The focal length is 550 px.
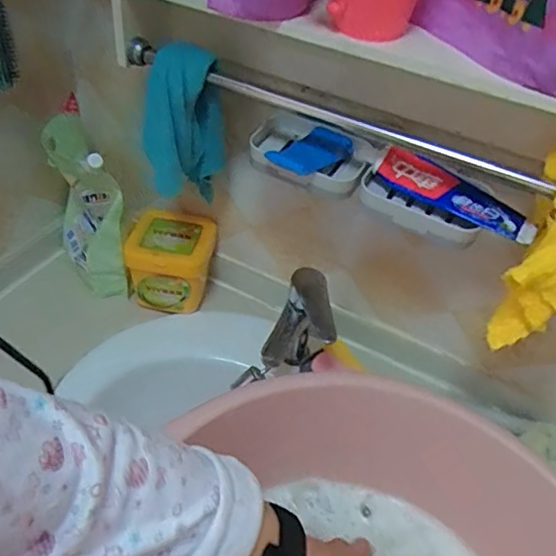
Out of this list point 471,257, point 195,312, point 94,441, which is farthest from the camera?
point 195,312

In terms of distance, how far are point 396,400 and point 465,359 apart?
25.4 cm

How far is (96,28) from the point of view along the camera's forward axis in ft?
2.48

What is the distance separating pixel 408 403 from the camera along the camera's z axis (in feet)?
1.85

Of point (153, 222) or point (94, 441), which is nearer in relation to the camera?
point (94, 441)

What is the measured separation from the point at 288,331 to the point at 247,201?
0.20m

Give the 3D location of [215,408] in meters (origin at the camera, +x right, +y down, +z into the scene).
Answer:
(-0.058, 0.122, 0.514)

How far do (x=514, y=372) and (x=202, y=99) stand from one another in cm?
52.7

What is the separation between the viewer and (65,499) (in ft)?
0.93

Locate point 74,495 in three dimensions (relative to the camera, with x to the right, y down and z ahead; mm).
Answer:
(-110, 117, 293)

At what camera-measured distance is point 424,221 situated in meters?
0.55

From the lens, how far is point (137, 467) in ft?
1.05

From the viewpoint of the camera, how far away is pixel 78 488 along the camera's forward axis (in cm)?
29.3

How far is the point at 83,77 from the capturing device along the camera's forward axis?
2.418ft

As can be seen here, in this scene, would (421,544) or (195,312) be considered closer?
(421,544)

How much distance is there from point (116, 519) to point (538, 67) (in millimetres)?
429

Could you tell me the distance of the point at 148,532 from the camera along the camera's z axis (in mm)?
321

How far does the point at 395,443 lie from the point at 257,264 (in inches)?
14.32

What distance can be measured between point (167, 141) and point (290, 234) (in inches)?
9.73

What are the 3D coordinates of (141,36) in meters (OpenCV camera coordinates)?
(-0.149, -0.263, 0.586)

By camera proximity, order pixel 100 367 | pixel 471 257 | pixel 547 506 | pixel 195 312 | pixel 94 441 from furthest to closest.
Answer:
1. pixel 195 312
2. pixel 100 367
3. pixel 471 257
4. pixel 547 506
5. pixel 94 441

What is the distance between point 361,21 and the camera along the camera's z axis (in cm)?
46.1

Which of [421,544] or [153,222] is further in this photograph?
[153,222]
